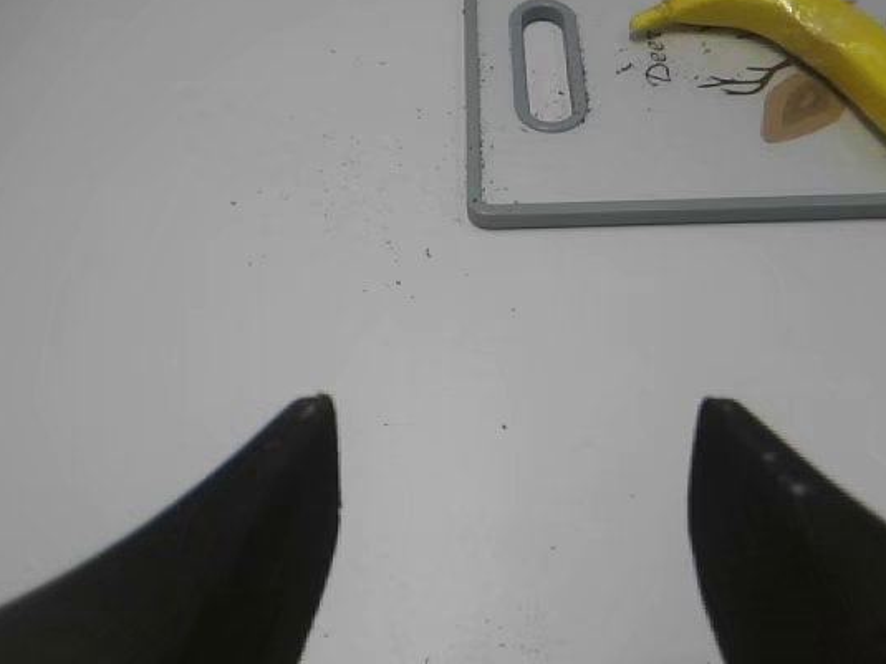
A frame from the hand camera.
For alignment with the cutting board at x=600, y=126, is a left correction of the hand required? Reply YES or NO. NO
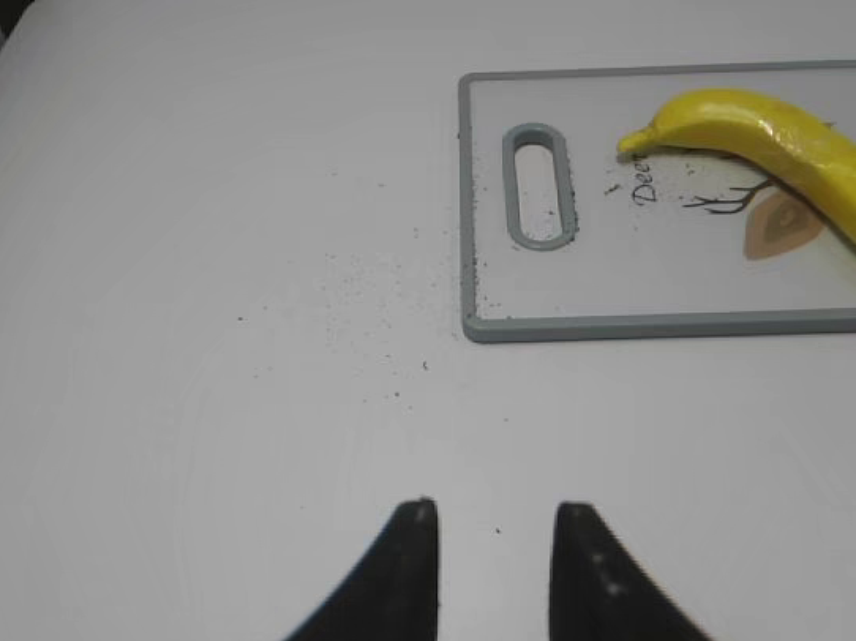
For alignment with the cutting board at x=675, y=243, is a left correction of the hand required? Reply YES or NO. NO
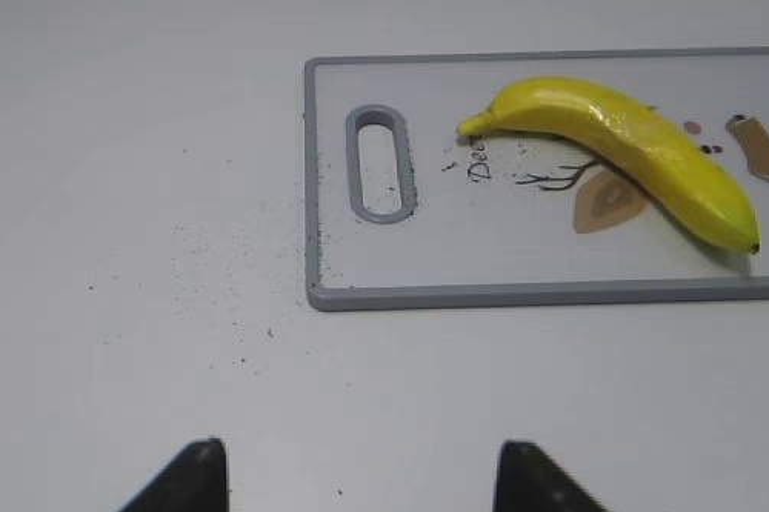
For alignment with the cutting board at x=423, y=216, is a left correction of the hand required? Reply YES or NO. NO
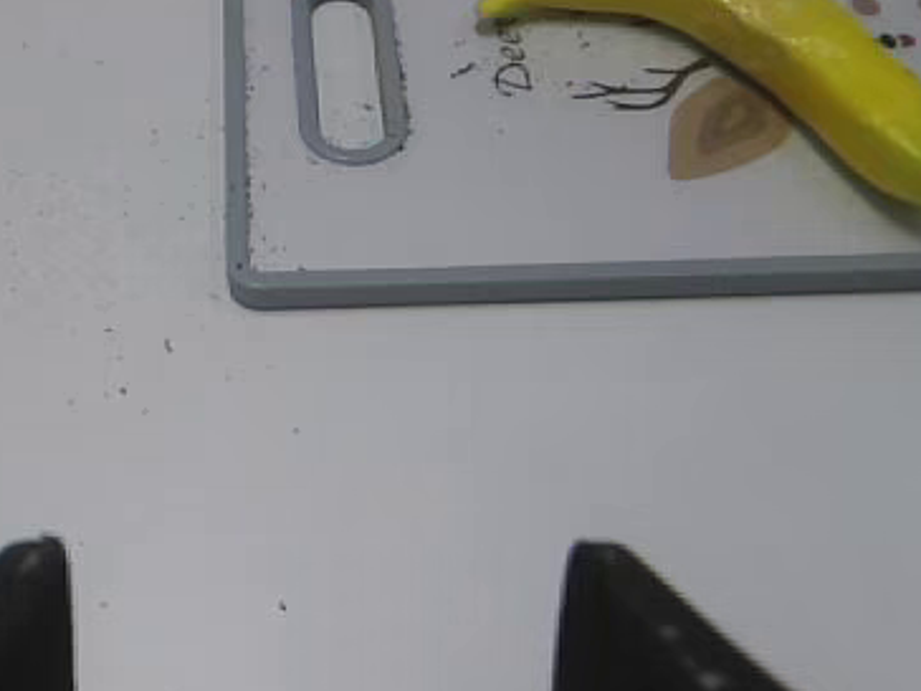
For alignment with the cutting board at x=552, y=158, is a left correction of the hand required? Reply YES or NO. NO
